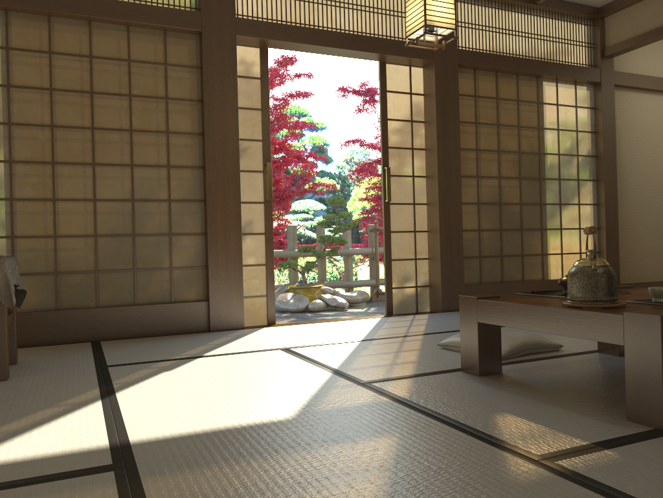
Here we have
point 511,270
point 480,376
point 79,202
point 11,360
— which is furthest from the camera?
point 511,270

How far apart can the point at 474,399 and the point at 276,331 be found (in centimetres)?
222

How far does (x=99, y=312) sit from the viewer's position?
397 centimetres

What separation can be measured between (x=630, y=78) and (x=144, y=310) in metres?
5.42

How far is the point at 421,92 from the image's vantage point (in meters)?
5.26

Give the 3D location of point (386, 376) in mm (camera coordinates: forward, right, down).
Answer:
(2586, 246, 573)

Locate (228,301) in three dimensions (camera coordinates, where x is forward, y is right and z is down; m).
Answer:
(4.30, -0.77, 0.39)

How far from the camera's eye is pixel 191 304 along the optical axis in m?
4.23

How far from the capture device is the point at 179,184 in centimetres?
425

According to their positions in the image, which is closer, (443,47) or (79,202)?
(443,47)

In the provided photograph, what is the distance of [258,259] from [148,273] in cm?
87

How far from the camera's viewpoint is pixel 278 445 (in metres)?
1.71

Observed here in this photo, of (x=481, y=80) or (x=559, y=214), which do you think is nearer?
(x=481, y=80)

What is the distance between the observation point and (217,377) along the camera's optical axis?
2.66 m

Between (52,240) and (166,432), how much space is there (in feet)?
8.32

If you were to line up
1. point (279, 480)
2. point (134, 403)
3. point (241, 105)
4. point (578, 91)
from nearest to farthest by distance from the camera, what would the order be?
point (279, 480), point (134, 403), point (241, 105), point (578, 91)

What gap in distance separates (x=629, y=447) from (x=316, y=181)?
1006cm

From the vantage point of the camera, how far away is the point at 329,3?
4.77 meters

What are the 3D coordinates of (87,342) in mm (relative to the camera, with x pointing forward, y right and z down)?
(3939, -1677, 637)

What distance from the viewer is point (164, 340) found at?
12.7 feet

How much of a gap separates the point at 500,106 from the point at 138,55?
3.30m

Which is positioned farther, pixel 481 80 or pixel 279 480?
pixel 481 80

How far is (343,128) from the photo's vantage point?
11.5m
